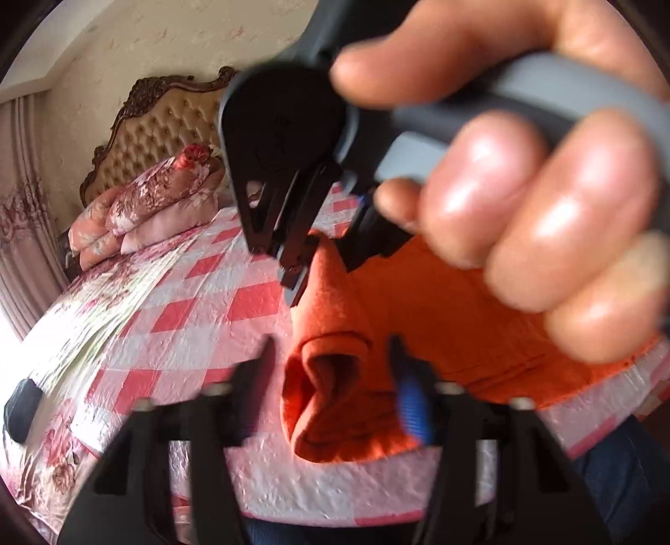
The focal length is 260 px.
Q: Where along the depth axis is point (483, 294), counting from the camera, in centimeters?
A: approx. 16.2cm
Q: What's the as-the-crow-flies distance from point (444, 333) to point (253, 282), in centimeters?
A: approx. 19.9cm
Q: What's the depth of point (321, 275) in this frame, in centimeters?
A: approx. 11.9cm
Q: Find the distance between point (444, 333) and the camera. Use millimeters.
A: approx. 141mm
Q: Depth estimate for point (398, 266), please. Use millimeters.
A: approx. 205mm
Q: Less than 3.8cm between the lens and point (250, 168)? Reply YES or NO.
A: NO
